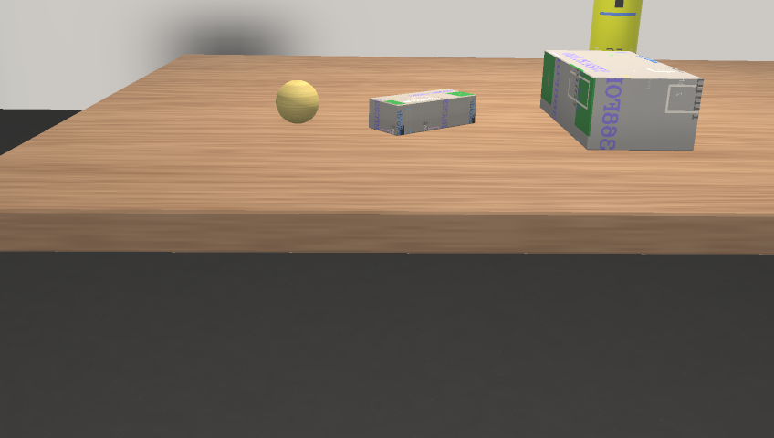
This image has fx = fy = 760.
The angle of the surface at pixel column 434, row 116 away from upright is 0°.
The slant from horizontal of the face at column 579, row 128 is 90°.
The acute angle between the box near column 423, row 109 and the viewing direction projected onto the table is 51°.
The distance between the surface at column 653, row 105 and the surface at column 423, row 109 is 21 cm.
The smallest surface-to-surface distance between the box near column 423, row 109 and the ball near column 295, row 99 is 5 cm.
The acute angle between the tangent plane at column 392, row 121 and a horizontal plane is 90°.
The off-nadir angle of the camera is 71°.
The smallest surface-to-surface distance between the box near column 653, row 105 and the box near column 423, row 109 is 9 cm.
